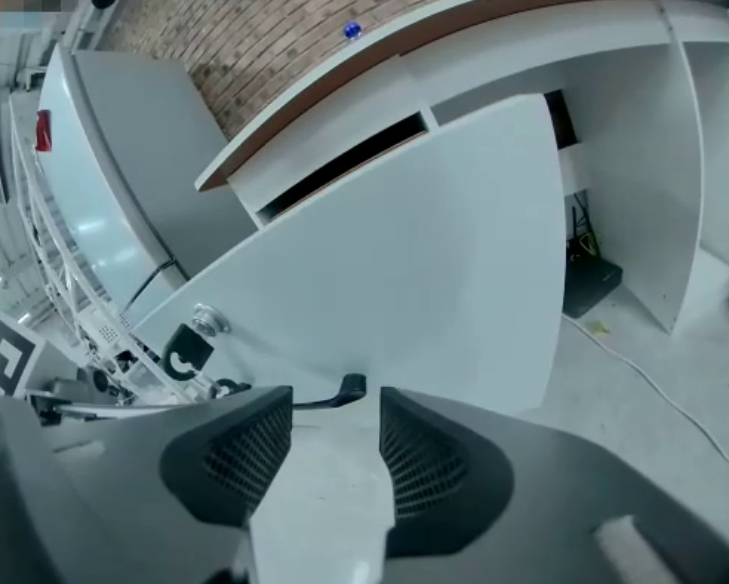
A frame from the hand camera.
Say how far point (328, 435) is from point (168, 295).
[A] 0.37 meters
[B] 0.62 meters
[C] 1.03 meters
B
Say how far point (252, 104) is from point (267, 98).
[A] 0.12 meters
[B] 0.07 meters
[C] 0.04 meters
B
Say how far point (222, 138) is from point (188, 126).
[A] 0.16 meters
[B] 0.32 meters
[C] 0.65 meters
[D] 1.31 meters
A
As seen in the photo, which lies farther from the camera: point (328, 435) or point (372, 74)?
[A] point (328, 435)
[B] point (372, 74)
A
